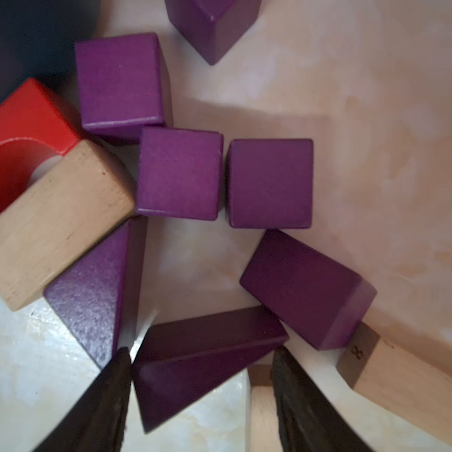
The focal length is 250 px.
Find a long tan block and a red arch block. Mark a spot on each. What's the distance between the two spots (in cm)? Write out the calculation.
Long tan block: pixel (75, 204), depth ≈ 9.0 cm
Red arch block: pixel (30, 130), depth ≈ 9.1 cm
Gap across the image ≈ 3.0 cm
Depth gap = 9.1 - 9.0 = 0.1 cm
Total distance = sqrt(gap across the image^2 + depth gap^2) = sqrt(3.0^2 + 0.1^2) = 3.0 cm
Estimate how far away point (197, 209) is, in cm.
8.9
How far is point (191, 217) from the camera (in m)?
0.090
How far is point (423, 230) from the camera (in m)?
0.116
